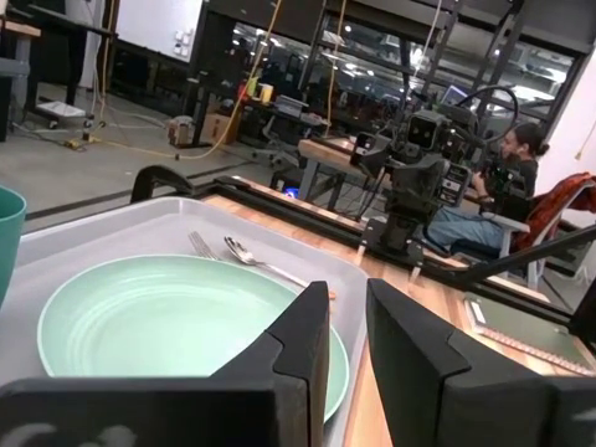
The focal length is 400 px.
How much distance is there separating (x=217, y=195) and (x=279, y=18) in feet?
14.534

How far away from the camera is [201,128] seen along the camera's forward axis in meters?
4.705

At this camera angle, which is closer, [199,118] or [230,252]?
[230,252]

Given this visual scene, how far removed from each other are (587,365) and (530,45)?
514.0 cm

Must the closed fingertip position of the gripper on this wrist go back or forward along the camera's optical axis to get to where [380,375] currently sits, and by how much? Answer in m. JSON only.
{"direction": "back", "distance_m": 0.019}

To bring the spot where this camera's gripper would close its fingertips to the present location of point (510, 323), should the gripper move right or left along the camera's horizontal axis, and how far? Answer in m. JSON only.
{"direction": "right", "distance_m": 0.333}

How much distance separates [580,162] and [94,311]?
17.295 ft

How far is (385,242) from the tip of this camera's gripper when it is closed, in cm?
66.2

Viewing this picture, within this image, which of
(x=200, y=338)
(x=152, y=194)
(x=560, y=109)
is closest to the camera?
(x=200, y=338)

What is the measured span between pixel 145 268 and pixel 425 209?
488 millimetres

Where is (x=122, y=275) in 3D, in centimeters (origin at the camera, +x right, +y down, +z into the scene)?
(-16.7, 4.9, 38.6)

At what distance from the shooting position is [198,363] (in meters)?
0.348

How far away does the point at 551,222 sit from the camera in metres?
2.112

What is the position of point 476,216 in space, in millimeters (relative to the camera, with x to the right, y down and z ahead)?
(1058, -40, 2356)

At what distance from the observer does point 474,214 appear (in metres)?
2.376

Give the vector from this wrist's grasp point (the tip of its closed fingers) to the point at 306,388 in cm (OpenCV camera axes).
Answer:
(-1.2, 0.2, -5.3)

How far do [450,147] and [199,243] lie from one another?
38.7 centimetres

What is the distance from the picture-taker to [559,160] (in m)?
4.492

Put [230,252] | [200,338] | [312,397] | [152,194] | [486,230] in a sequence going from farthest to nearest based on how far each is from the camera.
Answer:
[486,230] > [152,194] > [230,252] > [200,338] > [312,397]

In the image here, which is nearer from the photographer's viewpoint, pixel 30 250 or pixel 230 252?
pixel 30 250

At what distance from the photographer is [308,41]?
15.180 ft

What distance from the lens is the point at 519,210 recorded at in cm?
224.2

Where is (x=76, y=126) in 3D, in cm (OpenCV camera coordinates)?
(-200.8, -88.3, 368.6)

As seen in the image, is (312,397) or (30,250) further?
(30,250)

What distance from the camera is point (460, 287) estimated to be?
73.8 cm

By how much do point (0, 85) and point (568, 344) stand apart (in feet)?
11.436

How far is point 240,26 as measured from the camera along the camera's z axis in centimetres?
468.3
